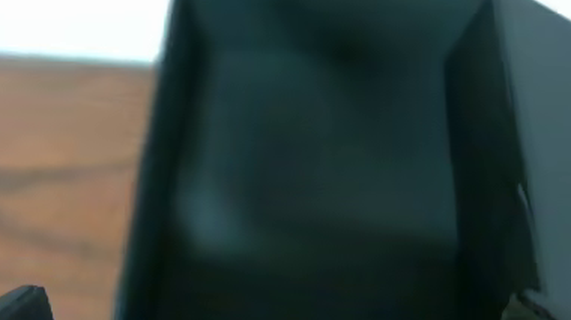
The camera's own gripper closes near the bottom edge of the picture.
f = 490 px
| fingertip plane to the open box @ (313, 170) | 20.4 centimeters. |
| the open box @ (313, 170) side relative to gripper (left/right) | Right. |
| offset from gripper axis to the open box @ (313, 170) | 2.7 centimeters right, then 8.4 centimeters down. |
